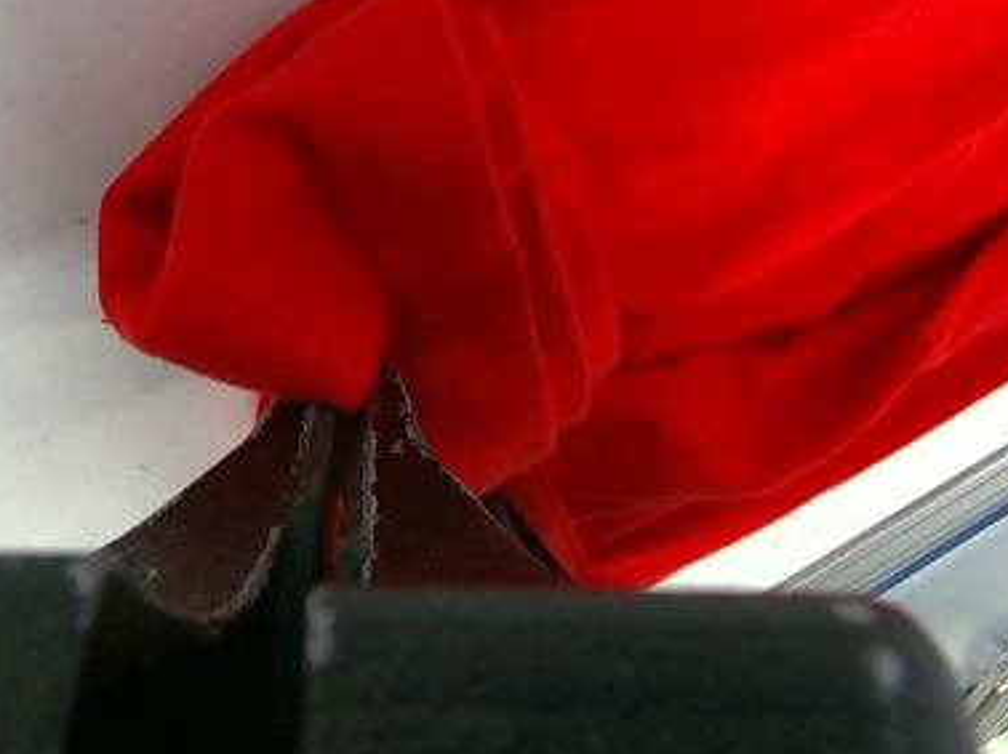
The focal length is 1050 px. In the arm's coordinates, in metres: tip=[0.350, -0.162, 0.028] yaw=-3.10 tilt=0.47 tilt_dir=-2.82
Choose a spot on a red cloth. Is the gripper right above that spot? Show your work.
Red cloth: pixel (812, 83)
Where the gripper would land: (312, 308)
Error right in the image ≈ 0.086 m
Error up in the image ≈ 0.020 m
Image right, in the arm's axes = (cos(yaw), sin(yaw)) = (cos(-3.10), sin(-3.10)) = (-0.999, -0.042)
Image up, in the arm's axes = (-sin(yaw), cos(yaw)) = (0.042, -0.999)
Move = error right * image right + error up * image up = 0.086 * (-0.999, -0.042) + 0.020 * (0.042, -0.999) = (-0.085, -0.024) m
Goal = tip + move = (0.350, -0.162) + (-0.085, -0.024) = (0.265, -0.186) m
Distance to move = sqrt((-0.085)^2 + (-0.024)^2) = 0.088 m
Lined up (within 0.02 m)? 0.088 >= 0.02, so no
